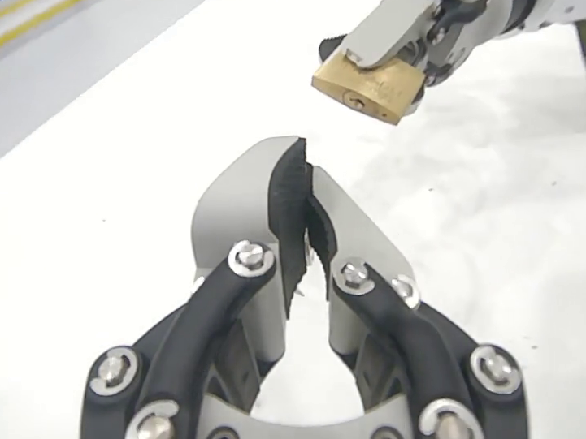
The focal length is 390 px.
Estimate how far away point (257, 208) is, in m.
0.103
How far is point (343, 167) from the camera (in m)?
0.382
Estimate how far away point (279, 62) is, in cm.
51.7
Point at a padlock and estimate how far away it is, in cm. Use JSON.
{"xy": [367, 85], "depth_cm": 17.6}
